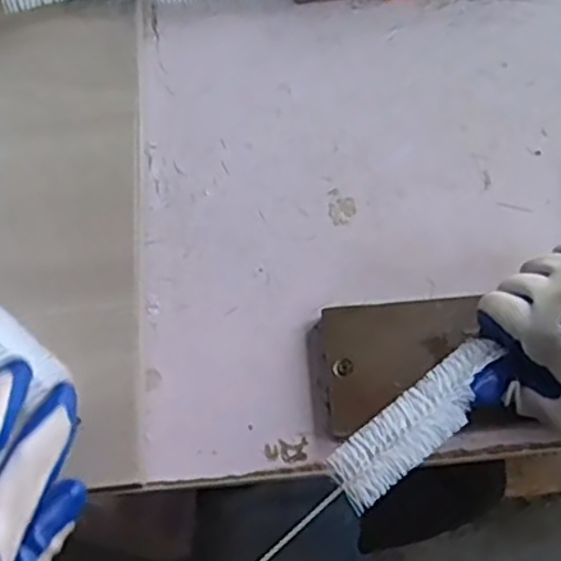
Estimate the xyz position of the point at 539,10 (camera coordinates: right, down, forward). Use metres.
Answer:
(0.196, -0.204, 0.566)

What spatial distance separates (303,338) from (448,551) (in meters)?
0.710

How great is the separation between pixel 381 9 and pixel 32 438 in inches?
15.82

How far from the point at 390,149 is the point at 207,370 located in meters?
0.197

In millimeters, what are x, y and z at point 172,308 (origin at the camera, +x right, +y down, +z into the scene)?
(-69, 18, 491)

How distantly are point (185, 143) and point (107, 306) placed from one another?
133mm

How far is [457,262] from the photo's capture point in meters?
0.482

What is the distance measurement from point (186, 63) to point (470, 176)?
22.8cm

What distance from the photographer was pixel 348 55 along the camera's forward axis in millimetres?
563

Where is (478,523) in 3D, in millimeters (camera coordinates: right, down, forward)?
(277, 339, 1060)

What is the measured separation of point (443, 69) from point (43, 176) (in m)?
0.294

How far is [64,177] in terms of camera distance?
527 mm

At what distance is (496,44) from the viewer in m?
0.559

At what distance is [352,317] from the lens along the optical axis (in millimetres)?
463

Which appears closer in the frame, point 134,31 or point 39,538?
point 39,538

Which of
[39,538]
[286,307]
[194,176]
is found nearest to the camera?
[39,538]

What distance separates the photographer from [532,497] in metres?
1.072

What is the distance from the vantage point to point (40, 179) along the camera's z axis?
52.4cm

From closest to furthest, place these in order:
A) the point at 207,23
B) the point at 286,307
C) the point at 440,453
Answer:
the point at 440,453
the point at 286,307
the point at 207,23

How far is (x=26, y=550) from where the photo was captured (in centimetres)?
38.4

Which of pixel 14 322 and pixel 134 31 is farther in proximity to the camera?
pixel 134 31

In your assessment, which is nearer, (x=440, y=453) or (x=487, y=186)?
(x=440, y=453)

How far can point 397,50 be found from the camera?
1.849 feet
